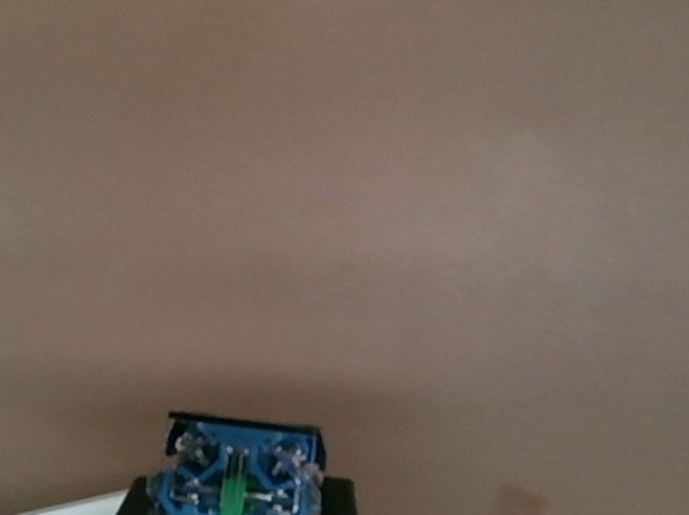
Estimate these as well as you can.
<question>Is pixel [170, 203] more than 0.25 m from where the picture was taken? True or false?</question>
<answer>true</answer>
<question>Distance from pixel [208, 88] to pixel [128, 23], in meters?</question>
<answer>0.081</answer>
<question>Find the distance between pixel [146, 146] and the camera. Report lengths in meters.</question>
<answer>0.479</answer>
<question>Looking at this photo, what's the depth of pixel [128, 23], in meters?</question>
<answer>0.487</answer>
